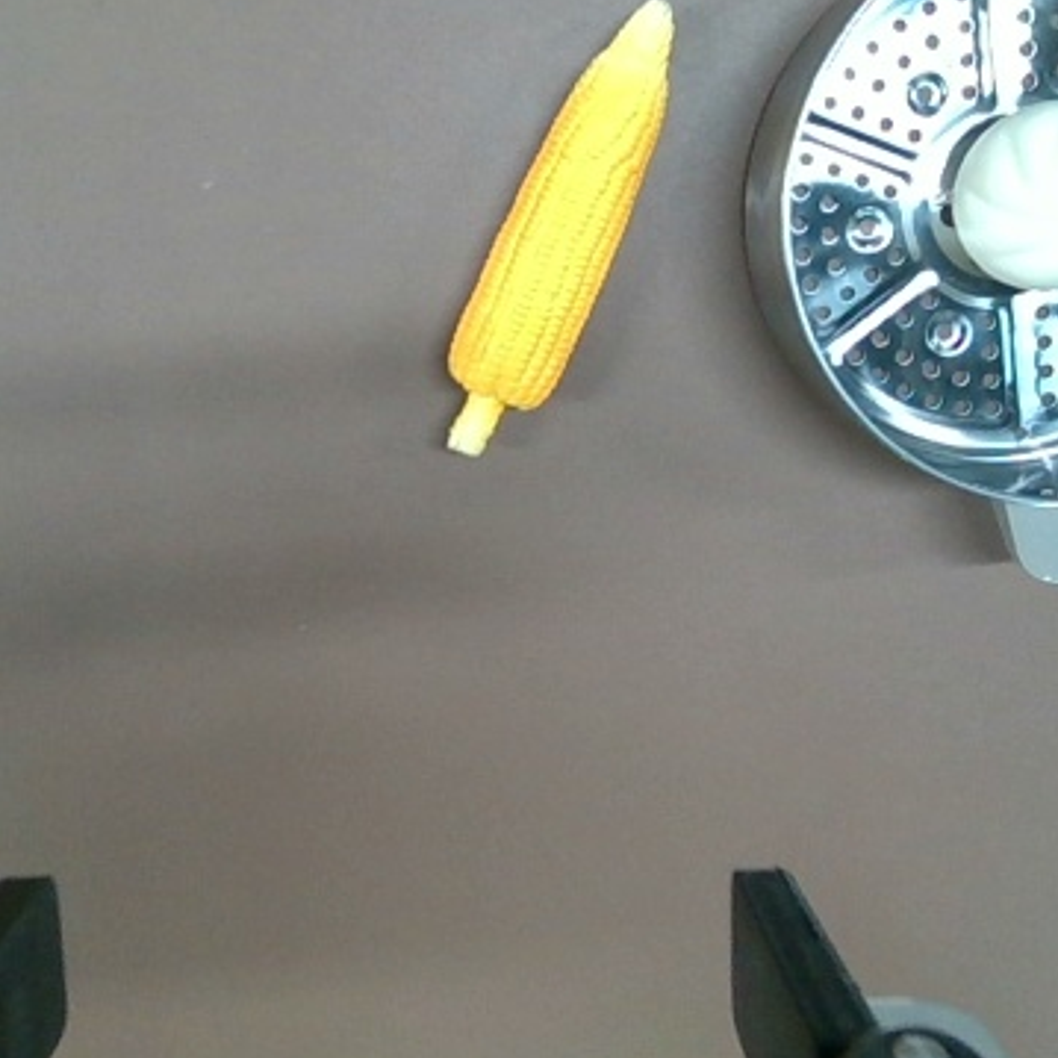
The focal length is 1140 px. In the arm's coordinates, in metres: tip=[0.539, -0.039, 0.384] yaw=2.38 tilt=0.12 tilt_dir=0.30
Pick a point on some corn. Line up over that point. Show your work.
Corn: pixel (570, 213)
Spot straight below the gripper: (490, 432)
Error right in the picture ≈ 0.035 m
Error up in the picture ≈ 0.095 m
Picture right, in the arm's axes = (cos(yaw), sin(yaw)) = (cos(2.38), sin(2.38)) = (-0.724, 0.690)
Picture up, in the arm's axes = (-sin(yaw), cos(yaw)) = (-0.690, -0.724)
Move = error right * picture right + error up * picture up = 0.035 * (-0.724, 0.690) + 0.095 * (-0.690, -0.724) = (-0.091, -0.045) m
New position = tip + move = (0.539, -0.039) + (-0.091, -0.045) = (0.448, -0.084) m
Distance to move = sqrt((-0.091)^2 + (-0.045)^2) = 0.102 m
Lined up before the move (within 0.02 m)? 0.102 >= 0.02, so no
